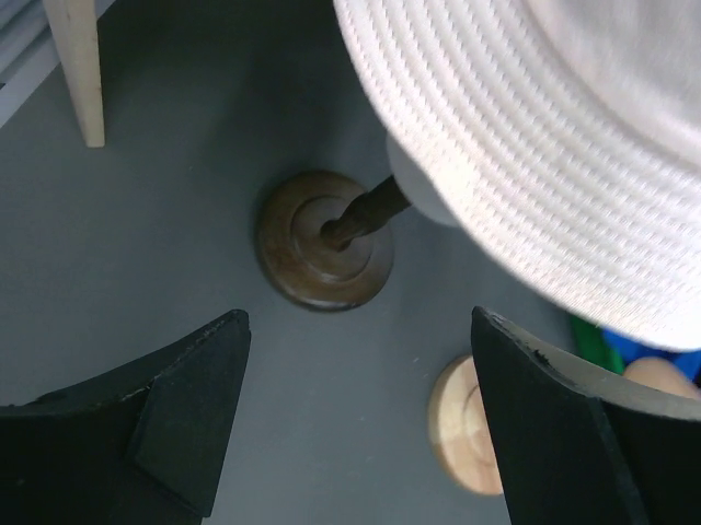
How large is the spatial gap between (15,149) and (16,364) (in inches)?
7.03

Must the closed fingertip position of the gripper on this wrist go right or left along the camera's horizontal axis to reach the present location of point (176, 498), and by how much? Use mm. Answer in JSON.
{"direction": "left", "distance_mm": 40}

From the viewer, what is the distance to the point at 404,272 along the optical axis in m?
0.51

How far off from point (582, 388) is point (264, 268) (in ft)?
1.22

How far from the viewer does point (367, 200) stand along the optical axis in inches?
14.36

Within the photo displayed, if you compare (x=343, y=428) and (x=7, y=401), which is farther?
(x=343, y=428)

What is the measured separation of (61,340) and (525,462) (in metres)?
0.36

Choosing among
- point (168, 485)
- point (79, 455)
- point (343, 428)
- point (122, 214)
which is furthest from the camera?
point (343, 428)

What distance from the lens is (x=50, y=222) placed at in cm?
35.4

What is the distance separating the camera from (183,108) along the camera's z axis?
1.411ft

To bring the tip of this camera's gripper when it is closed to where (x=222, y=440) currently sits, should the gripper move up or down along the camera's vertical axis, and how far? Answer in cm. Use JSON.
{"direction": "down", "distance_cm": 3.2}

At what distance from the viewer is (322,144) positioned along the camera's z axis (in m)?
0.50

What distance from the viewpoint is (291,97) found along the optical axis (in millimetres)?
494

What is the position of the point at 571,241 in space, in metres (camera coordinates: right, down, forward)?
(0.079, -0.008, 0.156)

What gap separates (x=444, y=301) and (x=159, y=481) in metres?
0.47

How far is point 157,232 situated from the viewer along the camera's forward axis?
0.39 meters

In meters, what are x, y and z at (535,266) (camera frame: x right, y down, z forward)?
(0.066, 0.001, 0.157)

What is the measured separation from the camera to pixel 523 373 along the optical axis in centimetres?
10.0

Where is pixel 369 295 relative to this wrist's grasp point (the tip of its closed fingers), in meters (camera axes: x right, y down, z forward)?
(0.014, 0.016, 0.311)

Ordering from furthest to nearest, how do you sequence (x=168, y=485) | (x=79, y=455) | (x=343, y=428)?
1. (x=343, y=428)
2. (x=168, y=485)
3. (x=79, y=455)

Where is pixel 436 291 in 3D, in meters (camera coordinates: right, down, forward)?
(0.098, 0.035, 0.525)

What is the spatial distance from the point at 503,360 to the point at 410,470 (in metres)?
0.39

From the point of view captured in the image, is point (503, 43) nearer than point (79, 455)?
No

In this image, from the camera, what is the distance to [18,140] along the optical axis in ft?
1.17

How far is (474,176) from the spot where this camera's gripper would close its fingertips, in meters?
0.07

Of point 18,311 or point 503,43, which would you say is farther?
point 18,311

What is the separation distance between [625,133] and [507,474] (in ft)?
0.36
